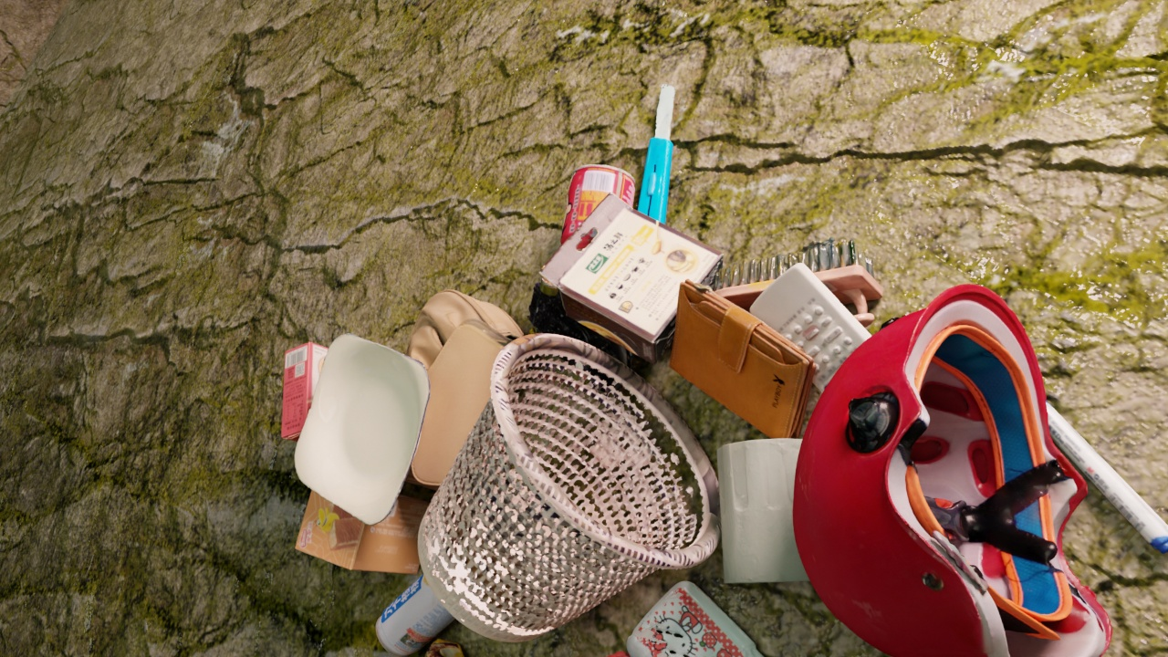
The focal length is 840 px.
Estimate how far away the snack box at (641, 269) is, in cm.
76.0
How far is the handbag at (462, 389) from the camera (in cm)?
86.1
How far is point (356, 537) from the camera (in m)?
0.839
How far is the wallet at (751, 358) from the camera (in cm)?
68.4
